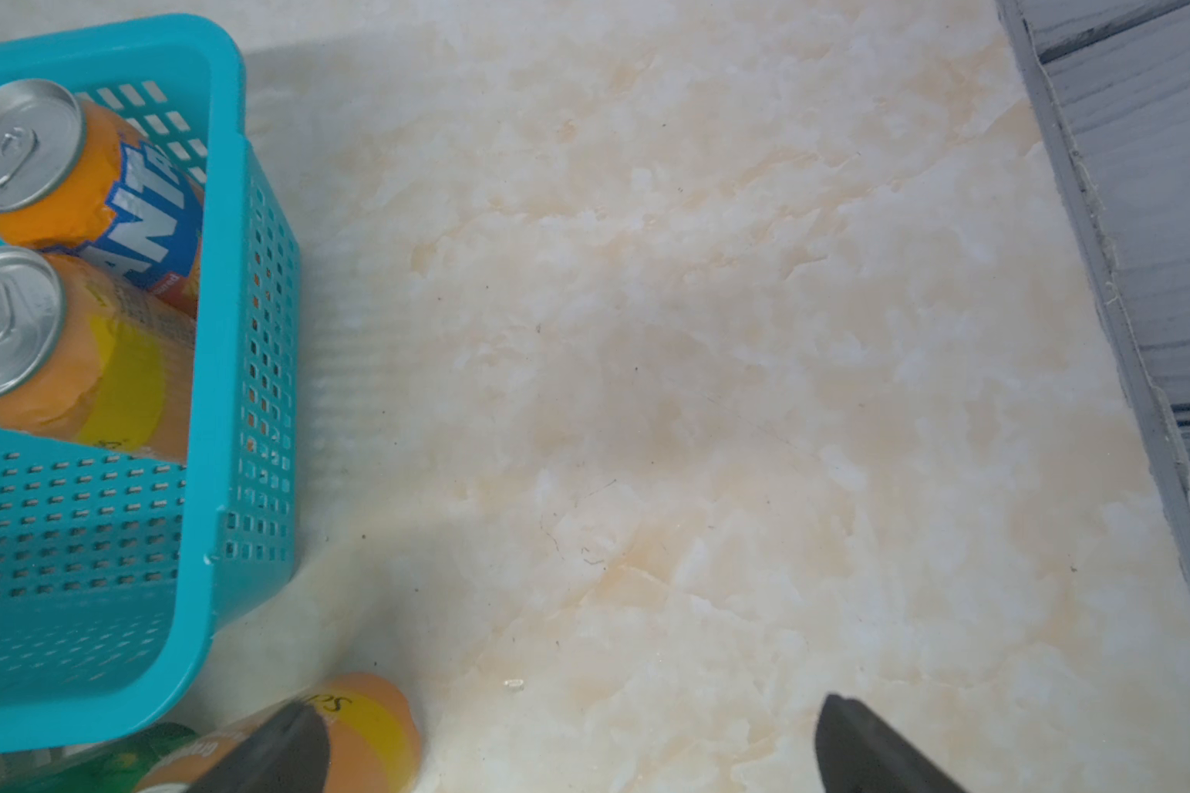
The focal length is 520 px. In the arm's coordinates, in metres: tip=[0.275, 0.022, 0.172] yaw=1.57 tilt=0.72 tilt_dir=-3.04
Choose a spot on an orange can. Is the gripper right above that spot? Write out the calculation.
Orange can: pixel (56, 351)
Spot straight below the gripper: (604, 612)
Error right in the picture ≈ -0.185 m
Error up in the picture ≈ 0.087 m
Picture right, in the arm's axes = (cos(yaw), sin(yaw)) = (cos(1.57), sin(1.57)) = (0.001, 1.000)
Picture up, in the arm's axes = (-sin(yaw), cos(yaw)) = (-1.000, 0.001)
Move = error right × picture right + error up × picture up = -0.185 × (0.001, 1.000) + 0.087 × (-1.000, 0.001) = (-0.087, -0.185) m
Goal = tip + move = (0.275, 0.022) + (-0.087, -0.185) = (0.188, -0.163) m
Length of the move = √((-0.087)² + (-0.185)²) = 0.204 m
Lined up (within 0.02 m)? 0.204 ≥ 0.02, so no
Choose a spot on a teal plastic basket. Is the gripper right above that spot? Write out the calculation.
Teal plastic basket: pixel (52, 569)
Spot straight below the gripper: (604, 612)
Error right in the picture ≈ -0.298 m
Error up in the picture ≈ 0.015 m
Picture right, in the arm's axes = (cos(yaw), sin(yaw)) = (cos(1.57), sin(1.57)) = (0.001, 1.000)
Picture up, in the arm's axes = (-sin(yaw), cos(yaw)) = (-1.000, 0.001)
Move = error right × picture right + error up × picture up = -0.298 × (0.001, 1.000) + 0.015 × (-1.000, 0.001) = (-0.015, -0.298) m
Goal = tip + move = (0.275, 0.022) + (-0.015, -0.298) = (0.260, -0.276) m
Length of the move = √((-0.015)² + (-0.298)²) = 0.298 m
Lined up (within 0.02 m)? 0.298 ≥ 0.02, so no
